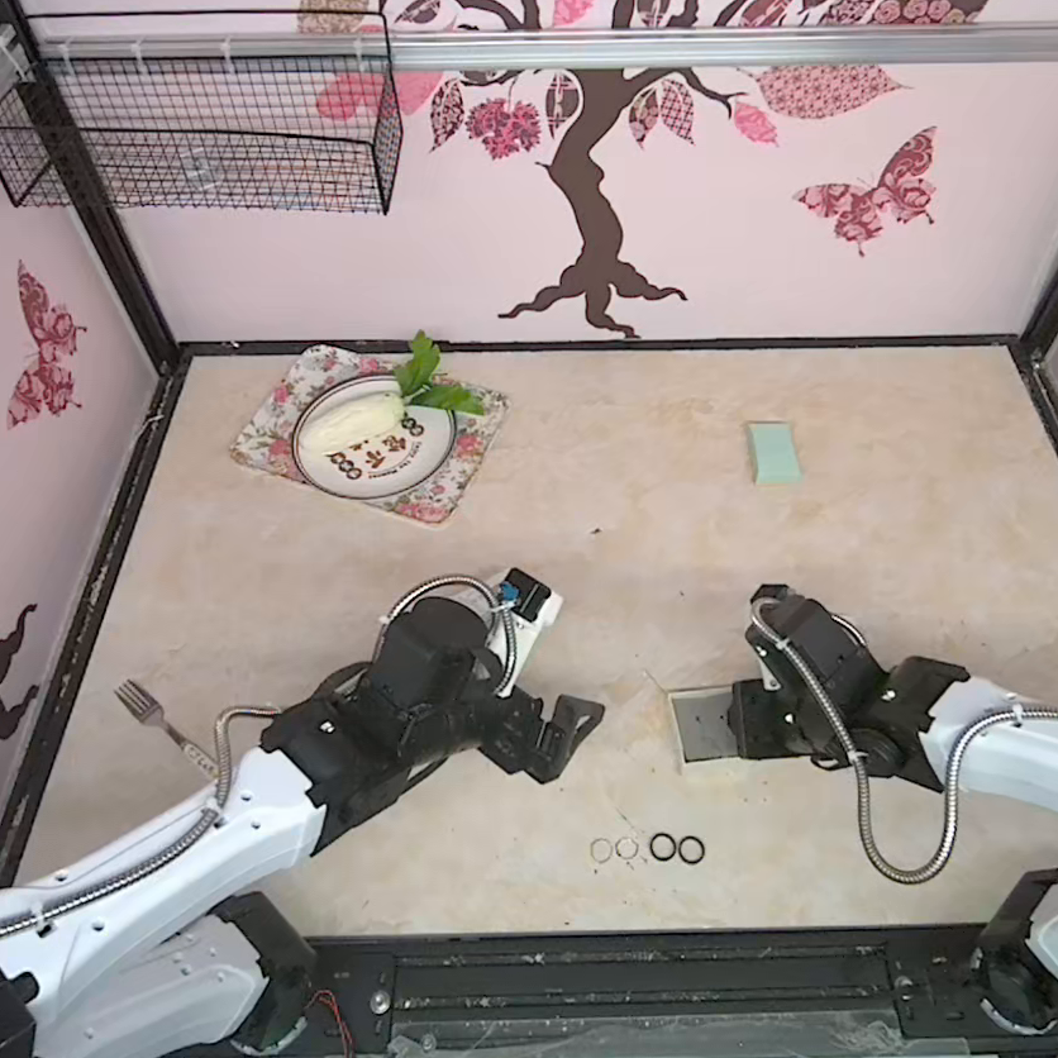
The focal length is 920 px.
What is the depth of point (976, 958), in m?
0.76
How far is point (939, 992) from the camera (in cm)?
74.3
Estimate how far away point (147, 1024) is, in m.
0.54
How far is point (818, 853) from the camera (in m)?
0.83
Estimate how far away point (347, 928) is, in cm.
79.0
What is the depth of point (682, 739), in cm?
85.7
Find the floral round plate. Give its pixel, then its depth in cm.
(360, 438), 109.4 cm
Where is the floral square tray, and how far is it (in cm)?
(341, 422), 108.2 cm
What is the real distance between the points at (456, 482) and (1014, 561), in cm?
63.8
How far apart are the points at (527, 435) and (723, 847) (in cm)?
52.1
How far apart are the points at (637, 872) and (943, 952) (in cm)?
26.1
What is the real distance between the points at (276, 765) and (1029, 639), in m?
0.77
